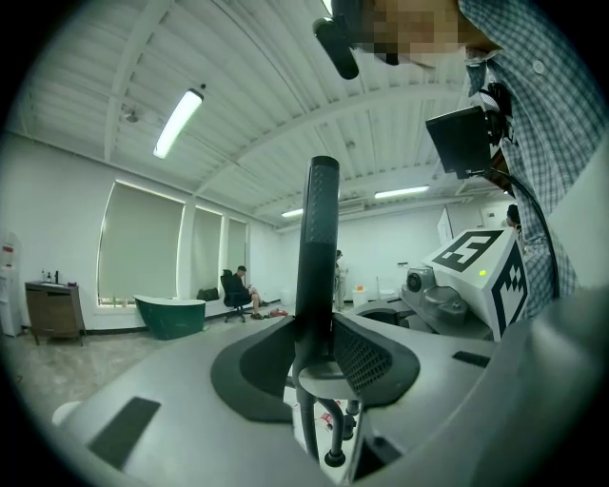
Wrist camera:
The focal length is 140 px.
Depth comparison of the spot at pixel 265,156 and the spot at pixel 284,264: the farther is the spot at pixel 284,264.
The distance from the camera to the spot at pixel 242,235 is 4.0 metres.
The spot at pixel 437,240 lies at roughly 3.2 metres from the camera.
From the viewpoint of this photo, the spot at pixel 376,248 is 4.0 metres away.
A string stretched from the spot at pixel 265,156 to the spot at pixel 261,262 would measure 3.2 metres.
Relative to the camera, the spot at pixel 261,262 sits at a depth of 4.4 metres.
